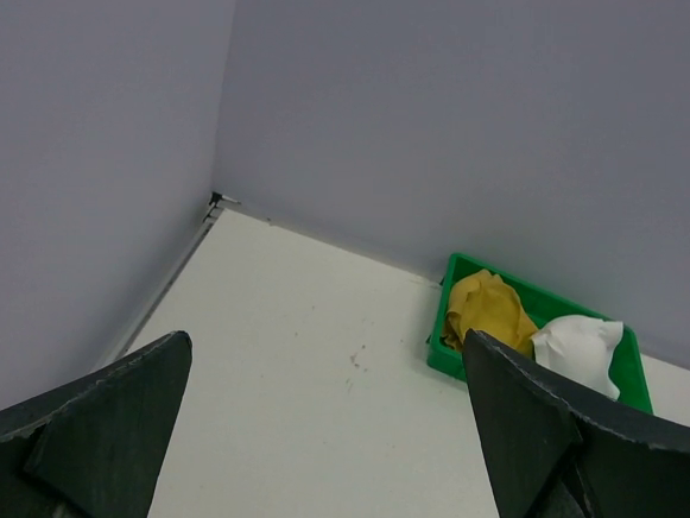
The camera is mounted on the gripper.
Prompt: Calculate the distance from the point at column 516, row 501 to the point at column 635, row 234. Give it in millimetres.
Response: About 831 millimeters.

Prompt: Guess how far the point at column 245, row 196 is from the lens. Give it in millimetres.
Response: Looks like 900 millimeters.

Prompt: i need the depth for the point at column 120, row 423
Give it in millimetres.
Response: Roughly 100 millimeters.

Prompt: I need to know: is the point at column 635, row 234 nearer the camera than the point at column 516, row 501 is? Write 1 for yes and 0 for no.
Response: 0

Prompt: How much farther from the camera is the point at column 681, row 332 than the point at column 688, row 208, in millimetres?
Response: Around 158 millimeters, I think.

